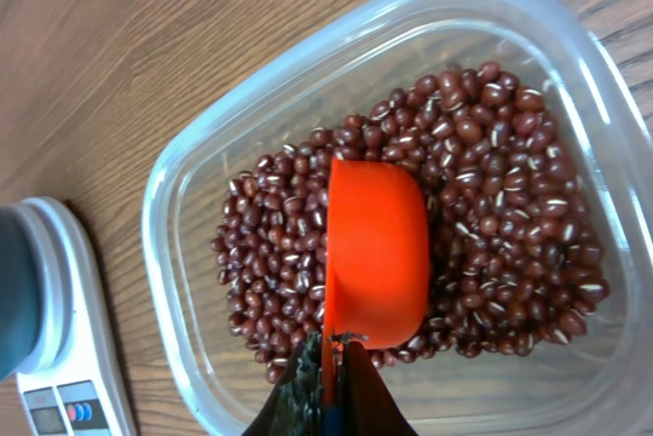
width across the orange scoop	1.2 inches
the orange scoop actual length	2.3 inches
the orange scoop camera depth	4.5 inches
